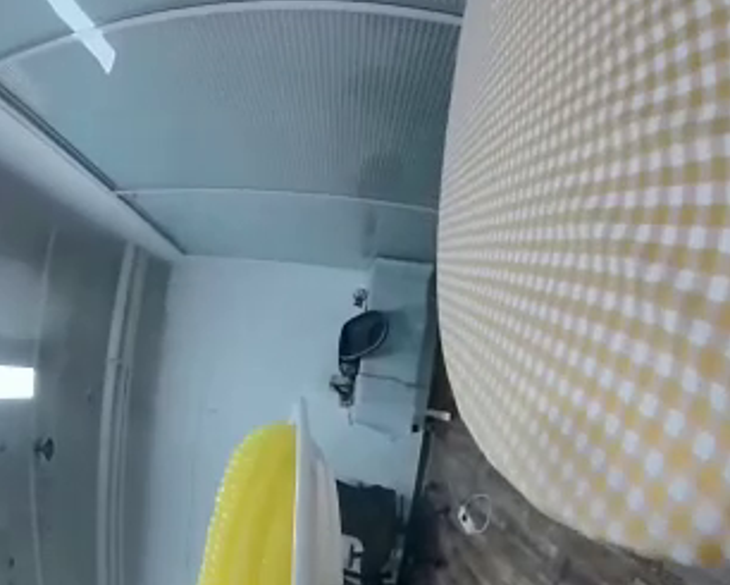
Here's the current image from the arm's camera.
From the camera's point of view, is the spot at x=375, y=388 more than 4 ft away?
yes
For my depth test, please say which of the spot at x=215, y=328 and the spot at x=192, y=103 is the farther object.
the spot at x=215, y=328
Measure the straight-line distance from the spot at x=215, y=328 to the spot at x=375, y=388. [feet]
5.0 ft
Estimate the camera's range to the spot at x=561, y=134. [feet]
1.0 ft
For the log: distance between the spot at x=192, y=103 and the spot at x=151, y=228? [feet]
4.7 ft
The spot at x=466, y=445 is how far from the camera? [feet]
7.1 ft
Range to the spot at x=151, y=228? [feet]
8.0 ft
